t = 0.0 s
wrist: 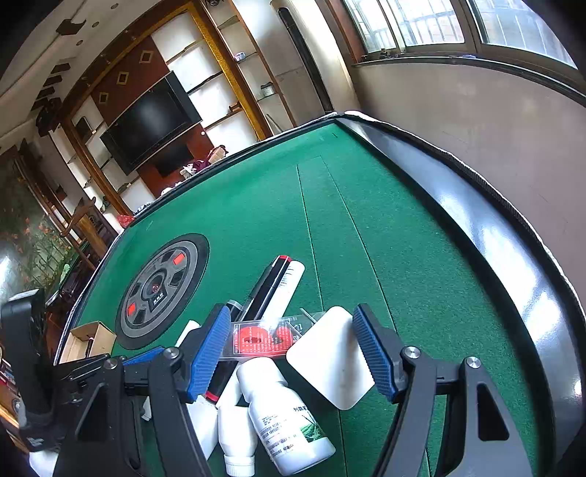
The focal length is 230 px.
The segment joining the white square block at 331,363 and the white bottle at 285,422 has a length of 4.1 cm.
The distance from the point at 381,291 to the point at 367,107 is 204.8 cm.
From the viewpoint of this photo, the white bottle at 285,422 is 9.1 cm away.
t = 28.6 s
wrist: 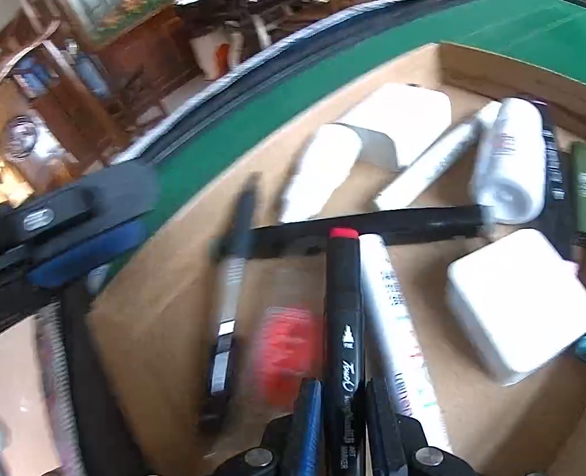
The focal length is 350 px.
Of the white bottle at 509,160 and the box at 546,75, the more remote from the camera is the box.
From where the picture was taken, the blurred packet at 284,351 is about 14.0 cm away.
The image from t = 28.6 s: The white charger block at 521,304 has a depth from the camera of 10.6 cm.
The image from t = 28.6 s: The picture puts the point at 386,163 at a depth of 19.4 cm.
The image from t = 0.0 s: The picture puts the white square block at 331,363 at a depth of 10.9 cm.
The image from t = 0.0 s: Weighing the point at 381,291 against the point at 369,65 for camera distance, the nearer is the point at 381,291.
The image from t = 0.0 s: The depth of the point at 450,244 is 16.0 cm.
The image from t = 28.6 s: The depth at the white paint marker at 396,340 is 11.5 cm.
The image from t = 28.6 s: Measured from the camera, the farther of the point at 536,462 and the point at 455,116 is the point at 455,116.
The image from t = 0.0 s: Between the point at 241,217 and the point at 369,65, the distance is 170.5 cm.
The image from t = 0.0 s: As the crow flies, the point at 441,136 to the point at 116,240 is 161.4 cm.
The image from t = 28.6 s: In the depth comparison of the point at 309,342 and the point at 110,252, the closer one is the point at 110,252.
